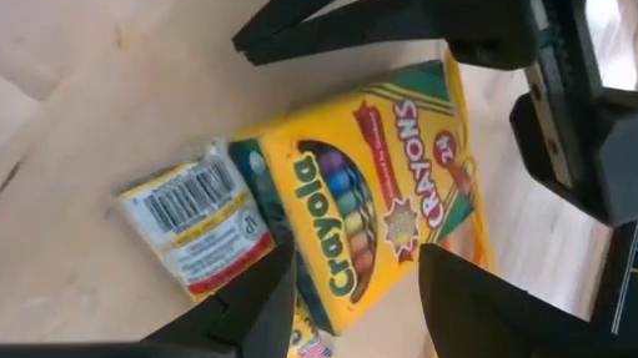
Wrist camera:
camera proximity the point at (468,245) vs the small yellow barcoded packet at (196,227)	small yellow barcoded packet at (196,227)
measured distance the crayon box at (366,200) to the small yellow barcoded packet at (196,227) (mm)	57
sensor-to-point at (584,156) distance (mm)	113
